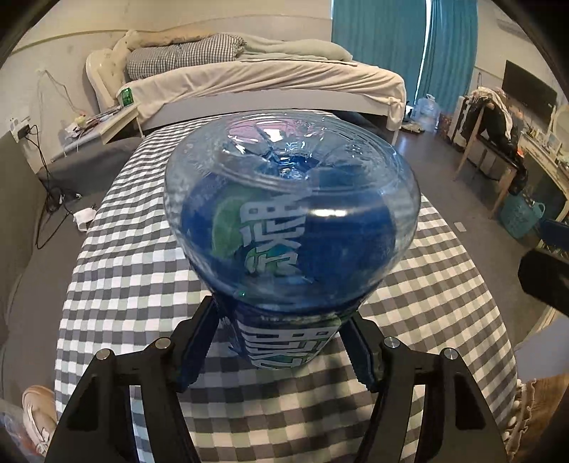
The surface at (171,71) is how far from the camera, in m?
0.907

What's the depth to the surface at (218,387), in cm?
10.1

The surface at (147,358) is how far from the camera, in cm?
6.3

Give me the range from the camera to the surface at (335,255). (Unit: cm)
4.4

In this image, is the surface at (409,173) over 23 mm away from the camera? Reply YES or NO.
YES

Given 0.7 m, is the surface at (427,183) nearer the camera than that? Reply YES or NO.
NO

